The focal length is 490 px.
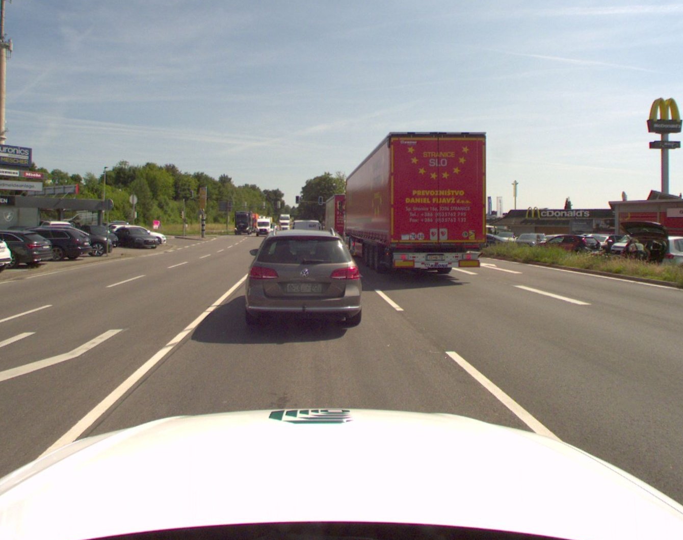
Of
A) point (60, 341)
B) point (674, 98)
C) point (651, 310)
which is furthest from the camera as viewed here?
point (674, 98)

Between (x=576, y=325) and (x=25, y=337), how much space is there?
8.04m

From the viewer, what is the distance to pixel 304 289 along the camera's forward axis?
6761 mm

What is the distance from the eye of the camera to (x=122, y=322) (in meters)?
7.98

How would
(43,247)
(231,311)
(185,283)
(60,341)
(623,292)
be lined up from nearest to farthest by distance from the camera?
(60,341)
(231,311)
(623,292)
(185,283)
(43,247)

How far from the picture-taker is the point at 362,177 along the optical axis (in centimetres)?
1912

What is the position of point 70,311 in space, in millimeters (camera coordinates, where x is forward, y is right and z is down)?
(8999, -5108, 756)

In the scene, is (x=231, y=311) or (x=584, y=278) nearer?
(x=231, y=311)

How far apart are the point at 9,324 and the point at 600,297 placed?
11.3 m

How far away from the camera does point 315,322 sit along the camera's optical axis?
746 cm

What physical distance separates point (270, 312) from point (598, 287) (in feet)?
29.4

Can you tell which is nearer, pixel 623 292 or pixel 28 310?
pixel 28 310

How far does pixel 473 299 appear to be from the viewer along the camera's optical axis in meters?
10.4

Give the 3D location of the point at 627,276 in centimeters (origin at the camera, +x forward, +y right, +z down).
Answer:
(1445, 780, 12)

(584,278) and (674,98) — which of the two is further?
(674,98)

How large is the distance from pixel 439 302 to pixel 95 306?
682 centimetres

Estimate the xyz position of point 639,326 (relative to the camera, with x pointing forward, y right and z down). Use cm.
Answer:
(784, 438, 78)

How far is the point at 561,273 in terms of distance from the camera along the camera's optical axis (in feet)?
52.3

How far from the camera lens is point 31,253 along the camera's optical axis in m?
18.2

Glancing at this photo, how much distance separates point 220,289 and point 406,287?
4.52 metres

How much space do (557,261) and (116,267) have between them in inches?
646

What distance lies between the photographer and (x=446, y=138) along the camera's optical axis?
1299 cm

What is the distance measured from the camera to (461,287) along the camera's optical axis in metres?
12.3
